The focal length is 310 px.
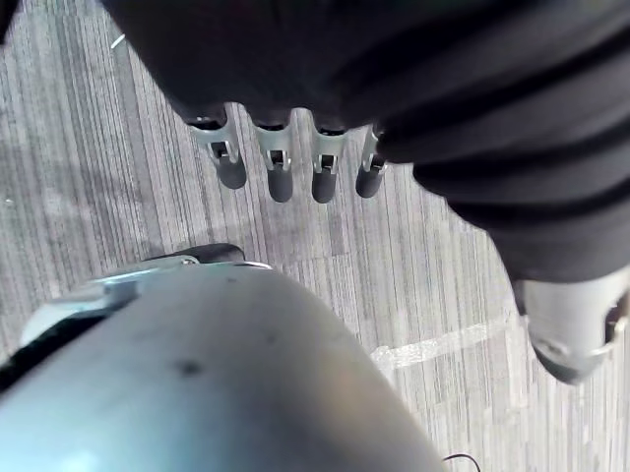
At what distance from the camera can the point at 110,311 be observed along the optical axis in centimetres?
12.0

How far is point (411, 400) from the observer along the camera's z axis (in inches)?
31.26

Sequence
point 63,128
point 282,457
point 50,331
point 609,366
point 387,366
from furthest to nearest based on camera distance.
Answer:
point 609,366
point 387,366
point 63,128
point 50,331
point 282,457

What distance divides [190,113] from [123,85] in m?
0.565

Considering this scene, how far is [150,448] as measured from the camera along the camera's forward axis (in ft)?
0.225

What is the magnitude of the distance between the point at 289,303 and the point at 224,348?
0.041 metres

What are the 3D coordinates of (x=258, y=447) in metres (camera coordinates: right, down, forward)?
(-0.015, 0.045, 0.072)

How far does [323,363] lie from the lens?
0.348 feet

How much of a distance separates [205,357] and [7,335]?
61.9 cm

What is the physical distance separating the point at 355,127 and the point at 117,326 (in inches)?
3.94

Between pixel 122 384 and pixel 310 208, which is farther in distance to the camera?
pixel 310 208

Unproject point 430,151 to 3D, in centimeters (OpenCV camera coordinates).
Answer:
(2.3, -2.1, 6.4)

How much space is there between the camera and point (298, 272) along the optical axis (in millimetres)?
654

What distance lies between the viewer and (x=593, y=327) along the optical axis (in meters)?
0.081

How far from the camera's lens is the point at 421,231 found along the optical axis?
2.514 ft

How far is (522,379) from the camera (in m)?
0.954

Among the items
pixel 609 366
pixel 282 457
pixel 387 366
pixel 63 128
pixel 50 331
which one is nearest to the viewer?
pixel 282 457

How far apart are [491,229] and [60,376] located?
0.122 meters

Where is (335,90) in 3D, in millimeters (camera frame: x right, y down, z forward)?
(3, -36, 67)

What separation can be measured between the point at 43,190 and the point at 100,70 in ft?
0.713

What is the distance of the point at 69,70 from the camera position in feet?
1.595

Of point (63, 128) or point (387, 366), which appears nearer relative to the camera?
point (63, 128)

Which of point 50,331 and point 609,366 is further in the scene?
point 609,366
